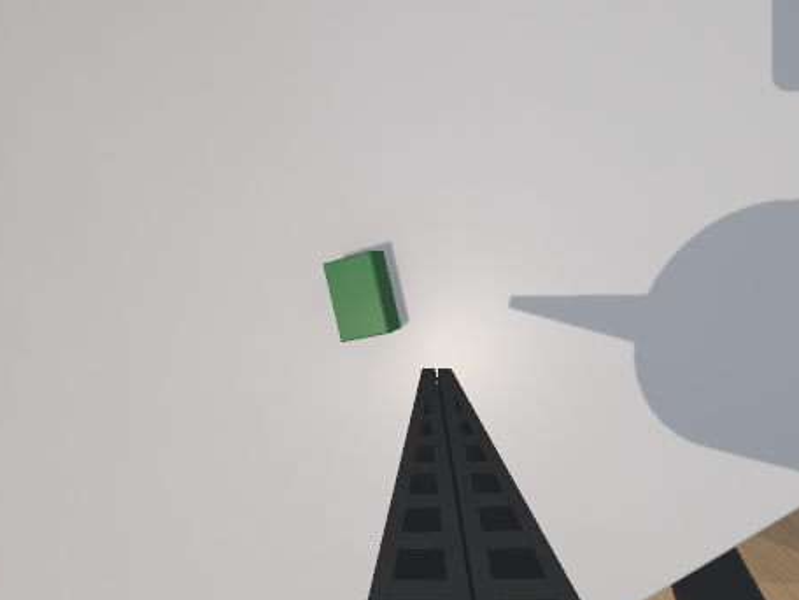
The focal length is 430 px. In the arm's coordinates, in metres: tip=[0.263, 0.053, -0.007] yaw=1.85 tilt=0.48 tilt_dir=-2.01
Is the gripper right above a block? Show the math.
Block: pixel (361, 295)
Going straight down, the gripper lands at: (476, 338)
Error right in the picture ≈ -0.051 m
Error up in the picture ≈ 0.021 m
Picture right, in the arm's axes = (cos(yaw), sin(yaw)) = (cos(1.85), sin(1.85)) = (-0.276, 0.961)
Picture up, in the arm's axes = (-sin(yaw), cos(yaw)) = (-0.961, -0.276)
Move = error right × picture right + error up × picture up = -0.051 × (-0.276, 0.961) + 0.021 × (-0.961, -0.276) = (-0.006, -0.055) m
Target = tip + move = (0.263, 0.053) + (-0.006, -0.055) = (0.257, -0.002) m
Length of the move = √((-0.006)² + (-0.055)²) = 0.055 m
Lined up (within 0.02 m)? 0.055 ≥ 0.02, so no
